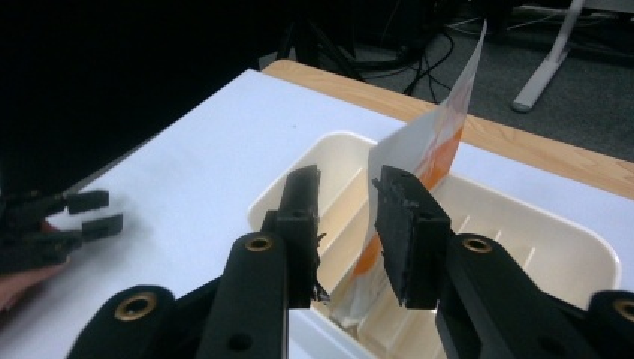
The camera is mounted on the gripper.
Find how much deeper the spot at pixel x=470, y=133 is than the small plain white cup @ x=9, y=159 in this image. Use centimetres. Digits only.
not in the image
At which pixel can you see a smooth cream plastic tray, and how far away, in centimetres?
x=555, y=247, 24.3 centimetres
